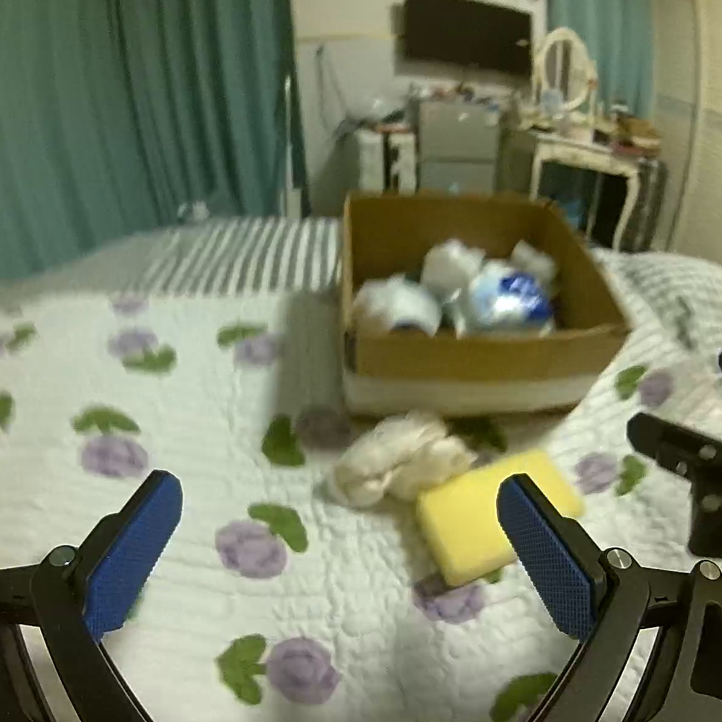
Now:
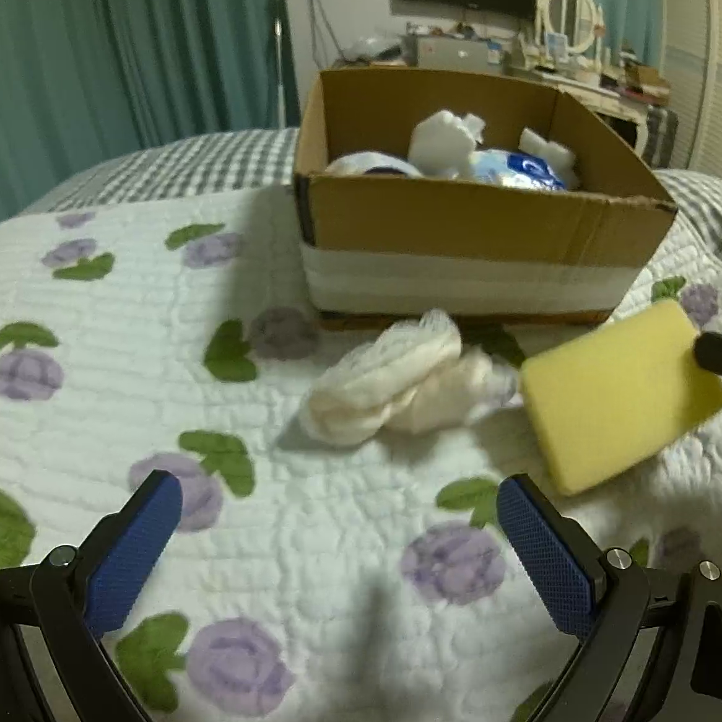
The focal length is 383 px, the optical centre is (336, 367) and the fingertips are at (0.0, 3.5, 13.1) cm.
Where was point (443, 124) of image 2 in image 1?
[449, 261]
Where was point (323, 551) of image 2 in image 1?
[359, 589]
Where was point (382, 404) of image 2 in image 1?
[383, 472]
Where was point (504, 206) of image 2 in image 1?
[494, 350]
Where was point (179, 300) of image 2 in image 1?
[236, 396]
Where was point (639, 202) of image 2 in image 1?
[595, 332]
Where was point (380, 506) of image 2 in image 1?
[397, 557]
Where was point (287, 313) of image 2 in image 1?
[323, 411]
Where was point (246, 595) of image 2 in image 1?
[306, 621]
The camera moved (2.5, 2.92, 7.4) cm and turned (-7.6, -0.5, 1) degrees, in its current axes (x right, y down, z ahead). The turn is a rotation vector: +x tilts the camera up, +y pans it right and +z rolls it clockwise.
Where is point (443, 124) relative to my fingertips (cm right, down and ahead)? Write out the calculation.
Match in image 1: (449, 261)
Lens distortion: too large to triangulate
Depth by eye ≈ 20.5 cm
Right of the camera ≈ 6.9 cm
Down from the camera ≈ -15.8 cm
Offset = (right, down, depth) - fingertips = (6.9, -15.8, 20.5) - (0.0, 3.5, 13.1) = (6.9, -19.3, 7.4) cm
Between the fingers? no
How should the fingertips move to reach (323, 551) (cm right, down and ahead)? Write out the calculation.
Match in image 1: (359, 589)
Lens distortion: too large to triangulate
Depth by eye ≈ 16.0 cm
Right of the camera ≈ -0.6 cm
Down from the camera ≈ 8.4 cm
Offset = (right, down, depth) - fingertips = (-0.6, 8.4, 16.0) - (0.0, 3.5, 13.1) = (-0.6, 4.9, 2.9) cm
Between the fingers? no
